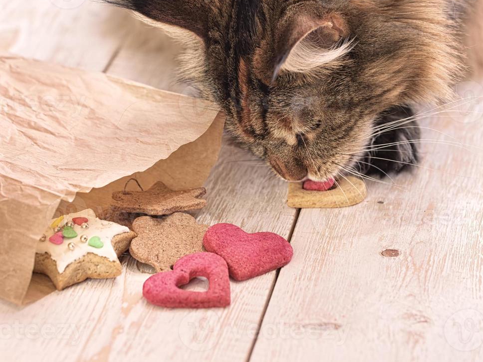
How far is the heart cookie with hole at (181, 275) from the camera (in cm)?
101.6
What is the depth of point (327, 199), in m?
1.10
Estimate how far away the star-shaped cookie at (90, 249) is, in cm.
102.6
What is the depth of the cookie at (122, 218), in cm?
107.1
